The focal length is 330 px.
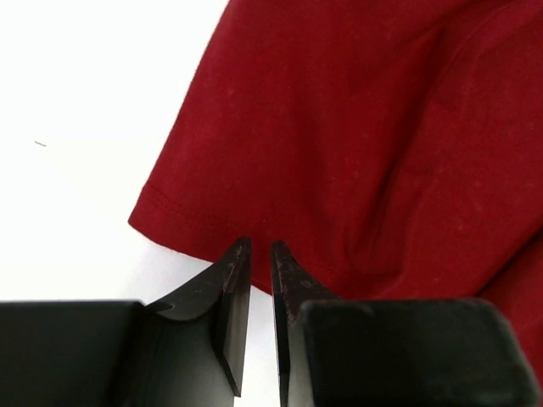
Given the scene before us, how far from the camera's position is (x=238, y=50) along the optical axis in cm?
14.3

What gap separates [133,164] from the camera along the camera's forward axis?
167 millimetres

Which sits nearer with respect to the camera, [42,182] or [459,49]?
[459,49]

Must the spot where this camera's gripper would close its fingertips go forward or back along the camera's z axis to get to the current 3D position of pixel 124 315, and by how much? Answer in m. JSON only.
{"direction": "back", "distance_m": 0.114}

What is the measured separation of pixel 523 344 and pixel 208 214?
0.17m

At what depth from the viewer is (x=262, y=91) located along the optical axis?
0.484 feet

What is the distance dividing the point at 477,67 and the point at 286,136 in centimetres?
8.7

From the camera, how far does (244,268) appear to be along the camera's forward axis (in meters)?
0.12

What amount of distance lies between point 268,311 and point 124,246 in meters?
0.09

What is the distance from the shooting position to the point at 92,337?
0.03 metres

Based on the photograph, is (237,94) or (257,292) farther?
(257,292)

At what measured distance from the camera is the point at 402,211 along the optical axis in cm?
15.1

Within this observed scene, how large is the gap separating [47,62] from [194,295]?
5.84 inches

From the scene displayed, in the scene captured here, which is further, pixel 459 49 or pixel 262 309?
pixel 262 309

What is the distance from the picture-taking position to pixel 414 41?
0.458ft

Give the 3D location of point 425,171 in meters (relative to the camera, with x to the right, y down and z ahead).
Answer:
(0.067, -0.016, 0.146)

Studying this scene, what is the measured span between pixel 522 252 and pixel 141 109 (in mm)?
197

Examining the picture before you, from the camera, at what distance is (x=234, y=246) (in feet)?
0.43

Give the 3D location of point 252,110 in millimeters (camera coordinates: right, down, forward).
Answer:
(-10, -44, 150)

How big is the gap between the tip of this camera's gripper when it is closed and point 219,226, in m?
0.03

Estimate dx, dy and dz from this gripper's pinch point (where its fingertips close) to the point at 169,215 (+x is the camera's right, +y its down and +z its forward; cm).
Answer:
(-4.7, -1.2, 1.7)

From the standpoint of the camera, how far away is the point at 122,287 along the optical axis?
0.19 metres

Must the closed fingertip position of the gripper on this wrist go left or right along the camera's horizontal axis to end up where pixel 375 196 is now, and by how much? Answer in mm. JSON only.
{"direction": "right", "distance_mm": 54}

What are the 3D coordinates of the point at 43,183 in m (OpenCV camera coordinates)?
(-0.122, -0.013, 0.175)

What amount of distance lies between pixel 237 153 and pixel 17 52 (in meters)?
0.12
